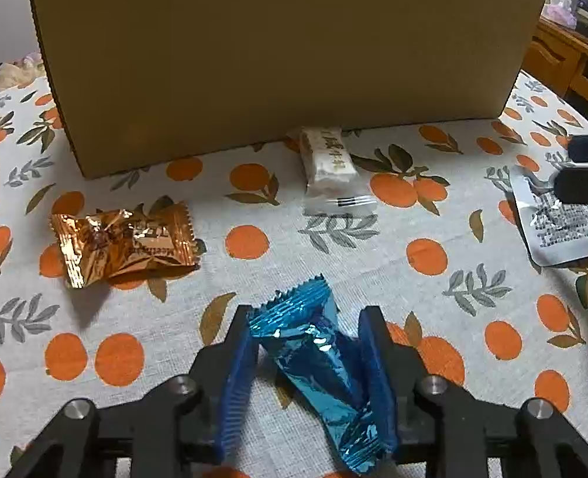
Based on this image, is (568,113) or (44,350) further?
(568,113)

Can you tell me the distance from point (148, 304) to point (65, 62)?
0.112 metres

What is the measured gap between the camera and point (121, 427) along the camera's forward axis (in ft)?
0.224

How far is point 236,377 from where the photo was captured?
0.290ft

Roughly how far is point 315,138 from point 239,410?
13.8 centimetres

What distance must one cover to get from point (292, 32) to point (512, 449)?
178 mm

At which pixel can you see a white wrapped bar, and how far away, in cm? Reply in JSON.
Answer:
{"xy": [330, 159], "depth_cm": 17.2}

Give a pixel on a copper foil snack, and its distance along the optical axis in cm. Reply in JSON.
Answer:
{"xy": [122, 239], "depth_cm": 13.3}

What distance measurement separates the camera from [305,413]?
0.361 feet

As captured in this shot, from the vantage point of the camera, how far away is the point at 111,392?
0.354ft

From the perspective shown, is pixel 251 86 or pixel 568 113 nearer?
pixel 251 86

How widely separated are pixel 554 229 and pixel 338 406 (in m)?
0.157

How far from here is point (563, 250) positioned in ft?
0.516

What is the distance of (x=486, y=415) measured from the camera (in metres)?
0.069

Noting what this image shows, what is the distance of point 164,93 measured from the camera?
15.4cm

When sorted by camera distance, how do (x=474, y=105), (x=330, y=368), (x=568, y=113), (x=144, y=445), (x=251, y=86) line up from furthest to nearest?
(x=568, y=113) → (x=474, y=105) → (x=251, y=86) → (x=330, y=368) → (x=144, y=445)

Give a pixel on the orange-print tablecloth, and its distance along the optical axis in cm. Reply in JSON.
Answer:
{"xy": [432, 255], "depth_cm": 15.7}

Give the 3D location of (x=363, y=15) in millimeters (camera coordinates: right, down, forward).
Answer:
(33, -110, 151)

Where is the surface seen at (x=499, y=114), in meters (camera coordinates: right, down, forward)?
(0.169, -0.101, 0.249)

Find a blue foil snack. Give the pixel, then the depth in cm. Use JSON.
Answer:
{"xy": [319, 364], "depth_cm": 10.8}

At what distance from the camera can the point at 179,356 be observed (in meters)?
0.120
